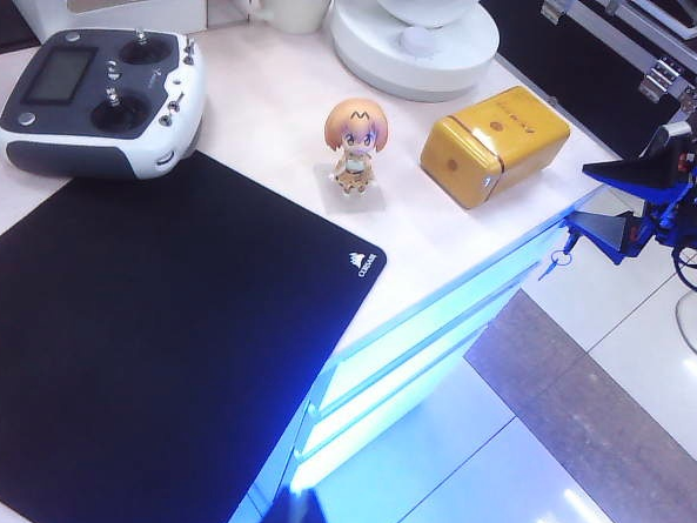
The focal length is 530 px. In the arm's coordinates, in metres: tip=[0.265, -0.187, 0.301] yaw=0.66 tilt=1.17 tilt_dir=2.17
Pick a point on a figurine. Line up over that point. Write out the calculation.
Figurine: pixel (355, 143)
Where the gripper would land: below the image
Error right in the image ≈ 0.036 m
Error up in the image ≈ 0.352 m
Image right, in the arm's axes = (cos(yaw), sin(yaw)) = (cos(0.66), sin(0.66)) = (0.790, 0.613)
Image up, in the arm's axes = (-sin(yaw), cos(yaw)) = (-0.613, 0.790)
Move = error right * image right + error up * image up = 0.036 * (0.790, 0.613) + 0.352 * (-0.613, 0.790) = (-0.187, 0.300) m
New position = tip + move = (0.265, -0.187) + (-0.187, 0.300) = (0.078, 0.113) m
Length of the move = sqrt((-0.187)^2 + 0.300^2) = 0.354 m
Lined up already (within 0.02 m)? 0.354 >= 0.02, so no
